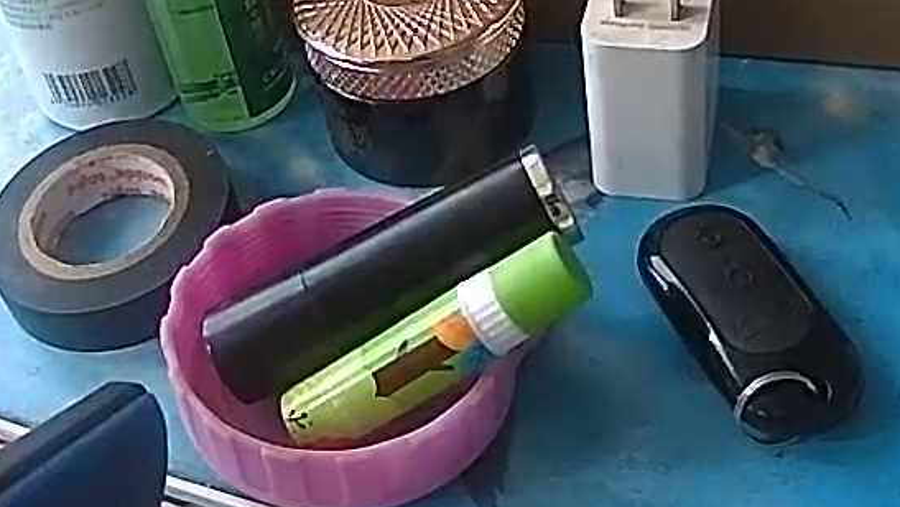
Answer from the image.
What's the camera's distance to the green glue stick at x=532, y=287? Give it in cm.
22.6 centimetres

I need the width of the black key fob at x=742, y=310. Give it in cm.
2.8 centimetres

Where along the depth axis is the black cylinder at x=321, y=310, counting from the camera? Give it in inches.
9.5 inches

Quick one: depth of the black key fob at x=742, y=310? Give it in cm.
24.9 centimetres

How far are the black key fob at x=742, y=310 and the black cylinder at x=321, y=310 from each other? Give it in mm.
86 millimetres

